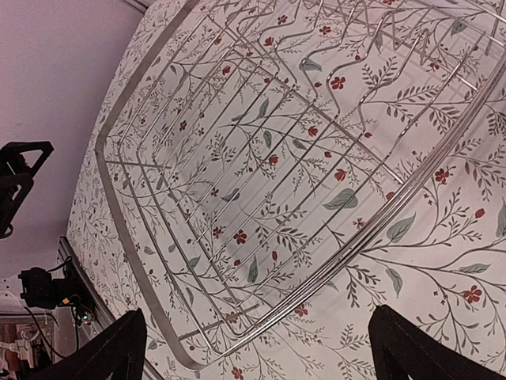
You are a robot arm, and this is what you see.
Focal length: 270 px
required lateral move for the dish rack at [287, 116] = right
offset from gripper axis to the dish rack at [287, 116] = right by 37 mm and up by 35 mm
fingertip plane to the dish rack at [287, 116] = 236 mm
